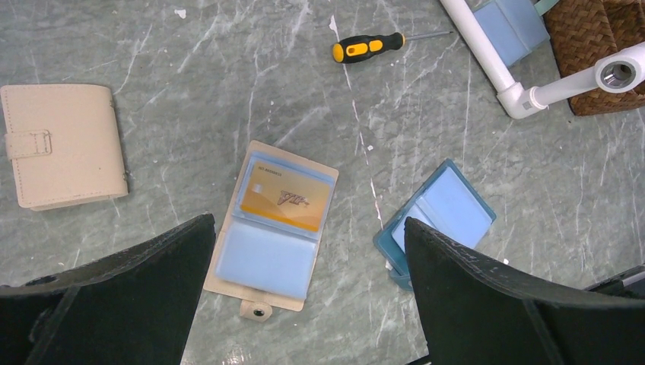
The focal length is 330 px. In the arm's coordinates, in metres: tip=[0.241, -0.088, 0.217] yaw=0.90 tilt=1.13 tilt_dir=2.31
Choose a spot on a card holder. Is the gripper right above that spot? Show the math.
Card holder: pixel (61, 137)
Spot straight below the gripper: (253, 240)
Gap right in the picture ≈ -0.171 m
Gap up in the picture ≈ 0.082 m
Picture right, in the arm's axes = (cos(yaw), sin(yaw)) = (cos(0.90), sin(0.90)) = (0.622, 0.783)
Picture up, in the arm's axes = (-sin(yaw), cos(yaw)) = (-0.783, 0.622)
Move = gap right · picture right + gap up · picture up = -0.171 · (0.622, 0.783) + 0.082 · (-0.783, 0.622) = (-0.171, -0.083) m
Goal = tip + move = (0.241, -0.088) + (-0.171, -0.083) = (0.070, -0.171) m
Distance to move = √((-0.171)² + (-0.083)²) = 0.190 m
Lined up (within 0.02 m)? 0.190 ≥ 0.02, so no
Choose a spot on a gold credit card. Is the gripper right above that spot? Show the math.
Gold credit card: pixel (285, 195)
Spot straight below the gripper: (253, 240)
Gap right in the picture ≈ 0.032 m
Gap up in the picture ≈ 0.048 m
Picture right, in the arm's axes = (cos(yaw), sin(yaw)) = (cos(0.90), sin(0.90)) = (0.622, 0.783)
Picture up, in the arm's axes = (-sin(yaw), cos(yaw)) = (-0.783, 0.622)
Move = gap right · picture right + gap up · picture up = 0.032 · (0.622, 0.783) + 0.048 · (-0.783, 0.622) = (-0.018, 0.055) m
Goal = tip + move = (0.241, -0.088) + (-0.018, 0.055) = (0.223, -0.033) m
Distance to move = √((-0.018)² + 0.055²) = 0.058 m
Lined up (within 0.02 m)? 0.058 ≥ 0.02, so no
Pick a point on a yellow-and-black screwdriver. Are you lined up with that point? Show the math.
Yellow-and-black screwdriver: pixel (357, 49)
Spot straight below the gripper: (253, 240)
Gap right in the picture ≈ 0.105 m
Gap up in the picture ≈ 0.224 m
Picture right, in the arm's axes = (cos(yaw), sin(yaw)) = (cos(0.90), sin(0.90)) = (0.622, 0.783)
Picture up, in the arm's axes = (-sin(yaw), cos(yaw)) = (-0.783, 0.622)
Move = gap right · picture right + gap up · picture up = 0.105 · (0.622, 0.783) + 0.224 · (-0.783, 0.622) = (-0.110, 0.222) m
Goal = tip + move = (0.241, -0.088) + (-0.110, 0.222) = (0.131, 0.134) m
Distance to move = √((-0.110)² + 0.222²) = 0.248 m
Lined up (within 0.02 m)? 0.248 ≥ 0.02, so no
